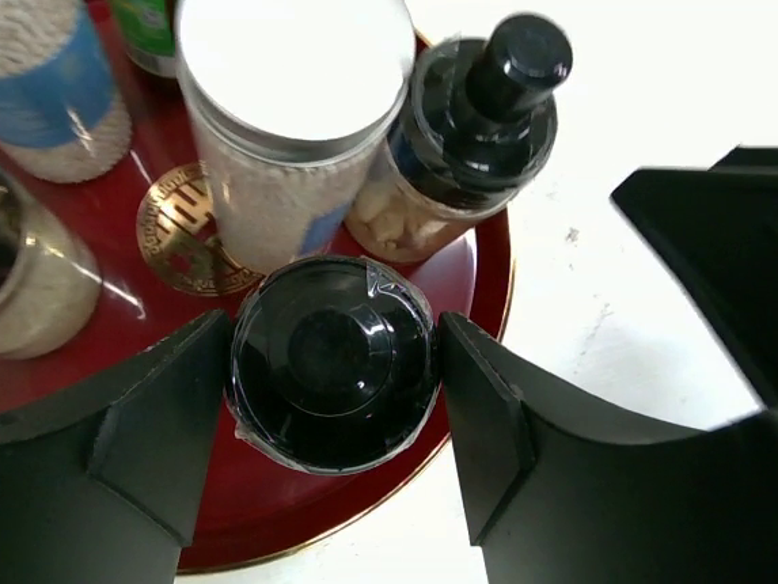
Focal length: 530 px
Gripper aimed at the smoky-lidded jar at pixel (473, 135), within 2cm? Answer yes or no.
No
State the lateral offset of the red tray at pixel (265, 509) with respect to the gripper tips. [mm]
Left by 33mm
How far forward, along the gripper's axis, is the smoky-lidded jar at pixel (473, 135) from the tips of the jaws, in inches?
2.4in
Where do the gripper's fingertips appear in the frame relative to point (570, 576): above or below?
Above
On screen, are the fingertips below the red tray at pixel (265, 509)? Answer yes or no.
No
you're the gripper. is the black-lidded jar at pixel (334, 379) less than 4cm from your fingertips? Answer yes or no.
Yes
